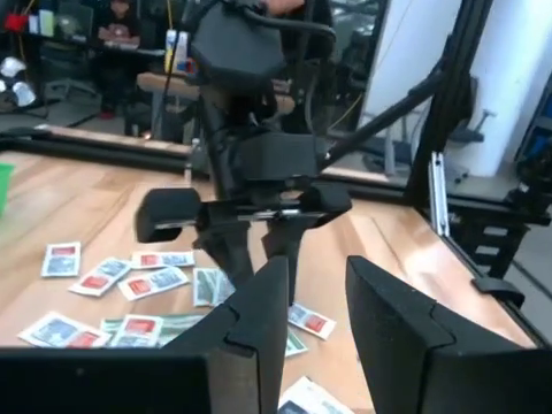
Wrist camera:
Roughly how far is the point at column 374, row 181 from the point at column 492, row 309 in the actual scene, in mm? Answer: ~371 millimeters
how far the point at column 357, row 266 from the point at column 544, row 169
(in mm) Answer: ~763 millimeters
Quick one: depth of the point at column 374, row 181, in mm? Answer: ~741 millimeters
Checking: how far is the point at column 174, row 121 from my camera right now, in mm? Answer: ~2083 millimeters
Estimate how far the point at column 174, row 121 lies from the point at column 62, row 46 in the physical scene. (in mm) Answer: ~2439 millimeters
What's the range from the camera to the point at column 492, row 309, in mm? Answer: ~415 millimeters
